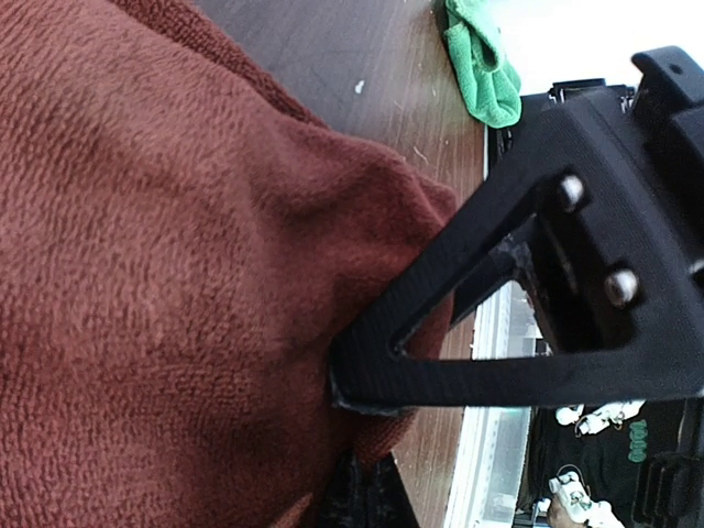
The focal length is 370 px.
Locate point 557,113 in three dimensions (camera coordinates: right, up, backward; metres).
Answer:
(0.041, 0.034, -0.065)

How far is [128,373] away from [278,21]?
96 millimetres

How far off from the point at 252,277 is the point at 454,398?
4.5 centimetres

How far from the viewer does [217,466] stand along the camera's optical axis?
0.193ft

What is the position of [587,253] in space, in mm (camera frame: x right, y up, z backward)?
(45, 4, -64)

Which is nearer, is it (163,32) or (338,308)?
(163,32)

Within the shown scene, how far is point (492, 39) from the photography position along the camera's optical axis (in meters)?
0.218

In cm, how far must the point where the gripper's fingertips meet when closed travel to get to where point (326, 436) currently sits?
1.8

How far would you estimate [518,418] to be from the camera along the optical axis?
0.475 meters

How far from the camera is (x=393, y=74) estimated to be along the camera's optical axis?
150mm

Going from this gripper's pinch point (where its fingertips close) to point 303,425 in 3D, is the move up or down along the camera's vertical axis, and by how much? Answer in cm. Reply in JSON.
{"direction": "up", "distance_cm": 1.9}

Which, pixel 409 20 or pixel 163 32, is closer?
pixel 163 32

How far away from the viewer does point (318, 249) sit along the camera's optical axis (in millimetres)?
84

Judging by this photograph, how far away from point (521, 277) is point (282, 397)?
0.085 meters

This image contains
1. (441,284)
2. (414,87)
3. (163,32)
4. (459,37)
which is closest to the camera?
(163,32)

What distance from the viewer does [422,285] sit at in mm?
79

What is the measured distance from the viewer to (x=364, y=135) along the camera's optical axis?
4.96 inches

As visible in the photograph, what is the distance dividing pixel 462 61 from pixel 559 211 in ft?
0.719

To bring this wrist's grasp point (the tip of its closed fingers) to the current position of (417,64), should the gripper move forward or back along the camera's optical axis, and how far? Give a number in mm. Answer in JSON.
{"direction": "forward", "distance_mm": 85}

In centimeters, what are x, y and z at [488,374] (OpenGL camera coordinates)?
(2.5, -1.9, -6.7)

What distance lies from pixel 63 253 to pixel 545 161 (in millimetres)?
84

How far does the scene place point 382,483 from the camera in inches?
2.89

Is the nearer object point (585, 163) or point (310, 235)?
point (585, 163)

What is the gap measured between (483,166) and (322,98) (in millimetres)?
237

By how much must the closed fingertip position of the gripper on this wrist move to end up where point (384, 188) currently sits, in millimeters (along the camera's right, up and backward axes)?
(5, 76, -3)

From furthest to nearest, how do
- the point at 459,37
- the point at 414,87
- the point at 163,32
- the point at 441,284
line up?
the point at 459,37 > the point at 414,87 > the point at 441,284 > the point at 163,32

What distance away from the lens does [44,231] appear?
35 millimetres
